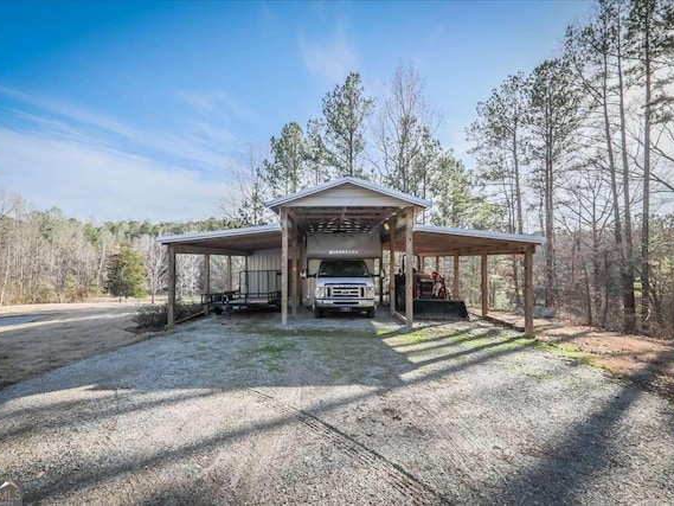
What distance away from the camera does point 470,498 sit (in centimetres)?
223

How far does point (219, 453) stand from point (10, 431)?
229 cm

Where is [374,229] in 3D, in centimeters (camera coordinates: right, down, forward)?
(155, -99, 1307)

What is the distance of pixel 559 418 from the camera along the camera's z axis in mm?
3589

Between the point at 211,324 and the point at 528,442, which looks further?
the point at 211,324

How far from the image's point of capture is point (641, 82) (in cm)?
1135

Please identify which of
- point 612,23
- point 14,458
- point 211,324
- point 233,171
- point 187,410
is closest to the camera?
point 14,458

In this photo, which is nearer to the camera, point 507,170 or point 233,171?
point 507,170

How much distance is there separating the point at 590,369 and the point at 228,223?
20284 millimetres

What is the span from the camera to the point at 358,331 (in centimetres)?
830

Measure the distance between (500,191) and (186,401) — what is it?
18.5 meters

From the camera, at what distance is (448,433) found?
317 centimetres

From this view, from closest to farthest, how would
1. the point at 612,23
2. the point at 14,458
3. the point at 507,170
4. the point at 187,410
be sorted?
1. the point at 14,458
2. the point at 187,410
3. the point at 612,23
4. the point at 507,170

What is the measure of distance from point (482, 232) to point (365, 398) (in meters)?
6.04

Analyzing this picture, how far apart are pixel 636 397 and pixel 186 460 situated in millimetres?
5509

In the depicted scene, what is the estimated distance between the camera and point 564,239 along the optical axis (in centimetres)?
1658

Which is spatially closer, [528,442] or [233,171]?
[528,442]

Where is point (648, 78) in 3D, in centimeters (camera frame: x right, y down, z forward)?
(1054, -591, 1103)

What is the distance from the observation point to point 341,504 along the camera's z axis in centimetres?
214

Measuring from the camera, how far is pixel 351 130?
56.8ft

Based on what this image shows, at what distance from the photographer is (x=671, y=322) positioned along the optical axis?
10.8m

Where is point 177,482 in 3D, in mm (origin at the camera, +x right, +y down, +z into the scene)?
(-1206, 1726, 2313)

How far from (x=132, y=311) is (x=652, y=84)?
2576 cm
